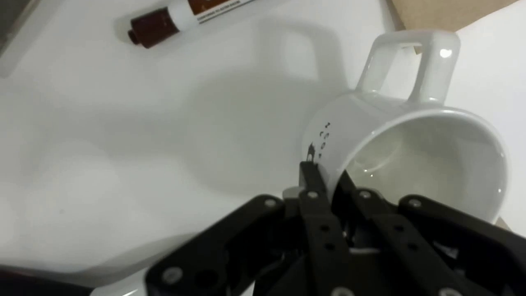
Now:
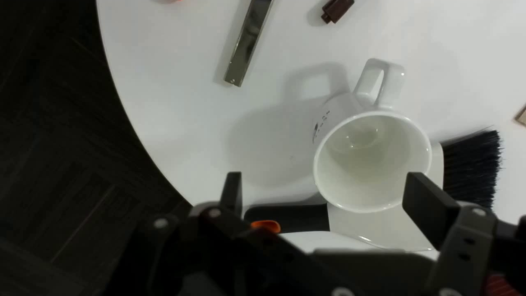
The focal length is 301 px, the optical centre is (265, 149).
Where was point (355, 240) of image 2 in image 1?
out of view
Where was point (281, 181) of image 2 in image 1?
[41, 241]
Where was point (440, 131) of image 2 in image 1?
hidden
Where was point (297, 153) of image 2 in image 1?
[72, 208]
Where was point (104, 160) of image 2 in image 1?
out of view
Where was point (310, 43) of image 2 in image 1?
[115, 64]
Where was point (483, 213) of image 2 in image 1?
on the gripper
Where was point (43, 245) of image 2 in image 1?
out of view
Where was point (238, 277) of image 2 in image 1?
on the gripper
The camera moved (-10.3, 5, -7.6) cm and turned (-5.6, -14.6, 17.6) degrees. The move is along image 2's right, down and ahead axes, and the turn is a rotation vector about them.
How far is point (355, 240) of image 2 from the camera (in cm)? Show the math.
In image 1: out of view, so can't triangulate
Estimated depth ≈ 39.5 cm
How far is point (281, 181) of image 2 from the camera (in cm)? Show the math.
In image 1: (41, 241)
Lens distortion: small
Corrected for the turn = (41, 241) rotated by (5.6, 14.6, -17.6) degrees = (173, 244)
Shift in x = 173 - 281 = -108 px
Pixels from centre = 173 - 265 = -92 px
Depth = (focal length · move right - pixels from centre · move ahead) / shift = (301 · (-10.3) - (-92) · (-7.6)) / (-108) = (-3100.3 - 699.2) / (-108) = -3799.5 / (-108) = 35.2 cm
